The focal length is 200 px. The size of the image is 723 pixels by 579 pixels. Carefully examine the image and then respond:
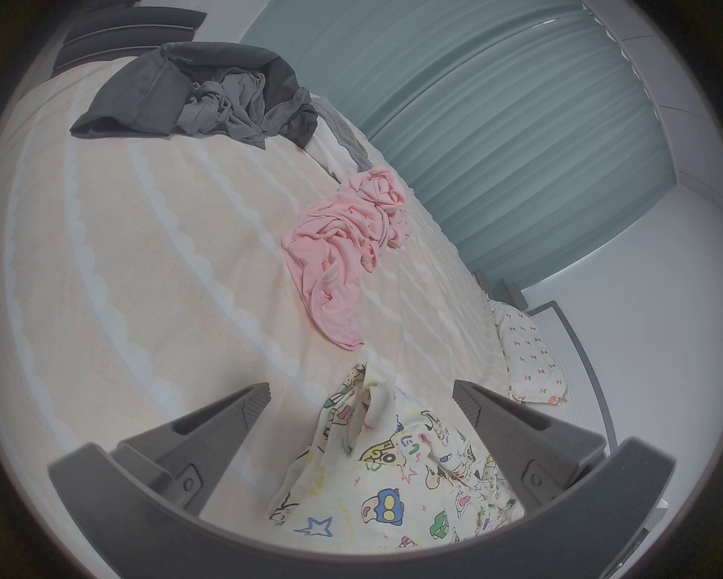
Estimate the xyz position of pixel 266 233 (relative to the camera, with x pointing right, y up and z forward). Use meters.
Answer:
(-0.101, 0.060, 0.193)

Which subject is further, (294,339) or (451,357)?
(451,357)

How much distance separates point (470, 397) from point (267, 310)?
156 mm

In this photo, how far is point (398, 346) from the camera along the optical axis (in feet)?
0.83

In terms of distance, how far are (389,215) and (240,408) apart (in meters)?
0.39

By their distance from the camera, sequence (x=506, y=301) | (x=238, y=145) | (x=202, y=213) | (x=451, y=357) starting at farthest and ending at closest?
(x=506, y=301) > (x=451, y=357) > (x=238, y=145) > (x=202, y=213)

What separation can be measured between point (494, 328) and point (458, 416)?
82.8cm

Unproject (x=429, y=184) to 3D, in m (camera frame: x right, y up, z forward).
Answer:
(0.462, 0.709, 1.177)

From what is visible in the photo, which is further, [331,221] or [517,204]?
[517,204]

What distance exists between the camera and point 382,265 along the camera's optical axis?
0.33 metres

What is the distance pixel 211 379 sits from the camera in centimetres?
10.3

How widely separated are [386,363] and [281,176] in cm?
29.7

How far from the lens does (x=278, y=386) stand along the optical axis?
0.440 ft

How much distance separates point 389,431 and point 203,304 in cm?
16.3

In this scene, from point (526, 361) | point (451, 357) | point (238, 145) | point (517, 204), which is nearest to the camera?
point (238, 145)

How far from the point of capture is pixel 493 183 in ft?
3.41

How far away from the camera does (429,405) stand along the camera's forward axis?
0.24 metres

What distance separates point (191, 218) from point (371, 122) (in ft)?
4.53

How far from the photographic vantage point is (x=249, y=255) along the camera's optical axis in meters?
0.17

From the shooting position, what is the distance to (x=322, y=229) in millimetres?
217

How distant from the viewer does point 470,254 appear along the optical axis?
136.4 cm

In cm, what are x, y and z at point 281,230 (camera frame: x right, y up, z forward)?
(-9.0, 6.8, 21.0)

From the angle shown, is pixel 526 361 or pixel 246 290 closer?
pixel 246 290
